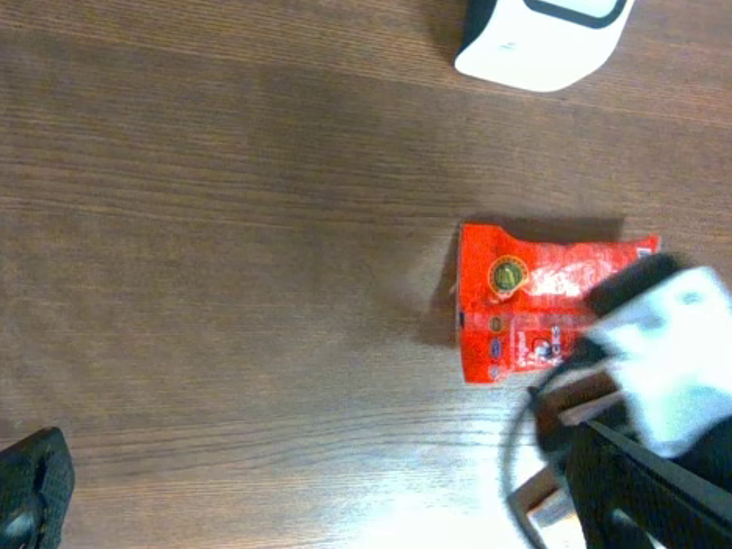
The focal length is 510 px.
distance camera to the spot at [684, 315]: 8.9in
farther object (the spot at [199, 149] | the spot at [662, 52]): The spot at [662, 52]
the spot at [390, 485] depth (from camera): 15.2in
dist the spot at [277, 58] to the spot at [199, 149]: 3.1in
